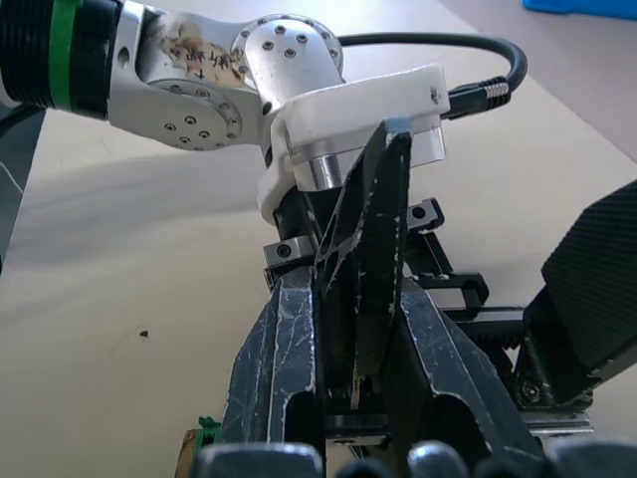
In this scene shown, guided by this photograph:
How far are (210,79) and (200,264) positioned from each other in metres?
0.093

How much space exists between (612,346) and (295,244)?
9.8cm

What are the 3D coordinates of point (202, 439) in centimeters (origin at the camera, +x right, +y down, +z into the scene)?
(-4.4, 7.6, 14.7)

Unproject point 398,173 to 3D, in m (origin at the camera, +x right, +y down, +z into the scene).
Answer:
(0.013, -0.010, 0.063)

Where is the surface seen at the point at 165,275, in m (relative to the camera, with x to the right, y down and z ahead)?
(-0.080, 0.020, 0.206)

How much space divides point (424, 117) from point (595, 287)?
6.0 cm

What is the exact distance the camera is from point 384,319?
0.071 metres

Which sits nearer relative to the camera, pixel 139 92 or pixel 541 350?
pixel 541 350

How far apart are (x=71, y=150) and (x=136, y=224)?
0.095 metres

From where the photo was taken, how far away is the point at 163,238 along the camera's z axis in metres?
0.221

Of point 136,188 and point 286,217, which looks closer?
point 286,217

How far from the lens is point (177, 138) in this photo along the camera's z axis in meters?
0.202

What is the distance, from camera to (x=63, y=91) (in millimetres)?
173

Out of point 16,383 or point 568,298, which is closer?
point 568,298

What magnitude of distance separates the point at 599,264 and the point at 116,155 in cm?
27.6

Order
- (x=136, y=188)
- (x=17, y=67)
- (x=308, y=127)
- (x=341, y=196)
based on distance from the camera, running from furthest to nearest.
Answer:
1. (x=136, y=188)
2. (x=17, y=67)
3. (x=308, y=127)
4. (x=341, y=196)

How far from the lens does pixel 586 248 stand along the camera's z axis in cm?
8.9

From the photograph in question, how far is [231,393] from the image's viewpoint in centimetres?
6.1

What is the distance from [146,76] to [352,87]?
0.114 m

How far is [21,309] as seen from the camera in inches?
7.63

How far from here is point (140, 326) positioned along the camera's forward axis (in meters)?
0.188

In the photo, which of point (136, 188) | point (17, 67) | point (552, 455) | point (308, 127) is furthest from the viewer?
point (136, 188)

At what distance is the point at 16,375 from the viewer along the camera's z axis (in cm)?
17.3
